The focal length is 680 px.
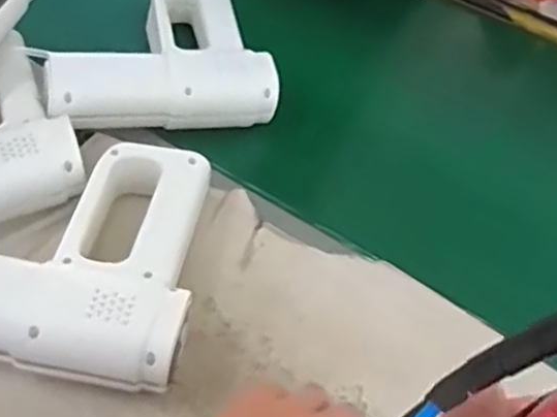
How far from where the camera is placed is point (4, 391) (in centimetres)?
46.3

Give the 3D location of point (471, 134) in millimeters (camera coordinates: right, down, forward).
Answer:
(257, -104, 960)

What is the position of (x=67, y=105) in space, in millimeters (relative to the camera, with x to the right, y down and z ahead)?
(-175, -85, 540)

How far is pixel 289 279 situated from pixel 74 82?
0.24m

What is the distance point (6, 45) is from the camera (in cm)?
57.7

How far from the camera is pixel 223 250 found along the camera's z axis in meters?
0.55

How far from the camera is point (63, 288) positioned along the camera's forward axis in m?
0.45

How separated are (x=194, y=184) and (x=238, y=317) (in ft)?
0.34

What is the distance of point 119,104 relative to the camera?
1.838ft

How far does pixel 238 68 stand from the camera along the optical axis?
0.63 m

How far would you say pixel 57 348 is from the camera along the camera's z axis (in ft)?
1.42

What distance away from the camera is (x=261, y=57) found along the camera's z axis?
2.066ft

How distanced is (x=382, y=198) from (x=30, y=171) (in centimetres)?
62.5

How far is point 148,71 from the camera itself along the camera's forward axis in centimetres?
57.5

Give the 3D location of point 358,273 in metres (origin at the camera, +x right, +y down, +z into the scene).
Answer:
(0.059, 0.048, 0.548)

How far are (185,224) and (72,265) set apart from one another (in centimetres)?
8.8
